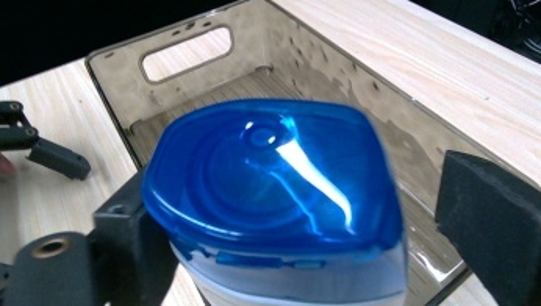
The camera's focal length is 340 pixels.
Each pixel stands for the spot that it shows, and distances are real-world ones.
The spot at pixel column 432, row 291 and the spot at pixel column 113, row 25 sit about 895 millimeters from each other.
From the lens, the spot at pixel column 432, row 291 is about 203 millimeters away.
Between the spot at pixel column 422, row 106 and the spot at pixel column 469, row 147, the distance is 36 millimeters.
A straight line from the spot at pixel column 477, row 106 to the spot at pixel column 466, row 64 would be 62 millimeters long.
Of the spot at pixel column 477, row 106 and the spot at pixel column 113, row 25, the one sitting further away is the spot at pixel column 113, row 25.
